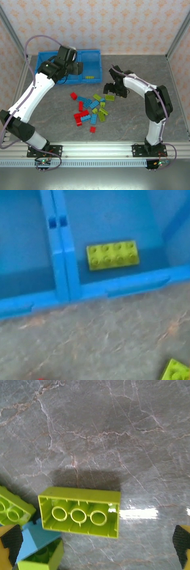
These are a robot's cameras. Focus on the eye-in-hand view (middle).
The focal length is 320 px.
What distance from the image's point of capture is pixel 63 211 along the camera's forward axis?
1.003ft

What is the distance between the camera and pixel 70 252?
298 millimetres

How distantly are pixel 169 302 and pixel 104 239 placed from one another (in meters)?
0.115

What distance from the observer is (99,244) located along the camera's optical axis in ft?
1.369

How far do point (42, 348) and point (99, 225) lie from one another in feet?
0.572

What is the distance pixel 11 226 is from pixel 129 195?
16.9cm

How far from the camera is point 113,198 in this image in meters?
0.437

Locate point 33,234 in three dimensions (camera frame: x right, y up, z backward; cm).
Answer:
(-8.1, 6.6, -41.3)

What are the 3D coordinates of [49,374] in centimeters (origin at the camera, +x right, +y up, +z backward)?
(-5.4, -10.2, -37.6)

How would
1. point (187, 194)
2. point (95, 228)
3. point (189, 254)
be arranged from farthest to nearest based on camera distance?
point (95, 228)
point (189, 254)
point (187, 194)

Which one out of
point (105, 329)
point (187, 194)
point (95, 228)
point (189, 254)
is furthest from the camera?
point (95, 228)

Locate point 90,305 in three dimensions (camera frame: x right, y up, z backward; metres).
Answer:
(-0.006, -0.025, -0.400)

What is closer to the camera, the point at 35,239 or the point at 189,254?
the point at 189,254

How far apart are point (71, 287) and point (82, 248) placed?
0.320ft

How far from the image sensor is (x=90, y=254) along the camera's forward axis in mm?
400

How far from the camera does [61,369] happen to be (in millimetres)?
378

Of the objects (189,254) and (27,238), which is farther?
(27,238)

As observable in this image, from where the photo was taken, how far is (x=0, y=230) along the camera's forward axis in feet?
1.348

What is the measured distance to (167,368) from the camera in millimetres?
376

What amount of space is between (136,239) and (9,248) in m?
0.168

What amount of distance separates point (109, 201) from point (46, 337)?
7.89 inches

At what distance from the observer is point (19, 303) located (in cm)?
33.6

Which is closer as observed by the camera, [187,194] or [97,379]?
[187,194]
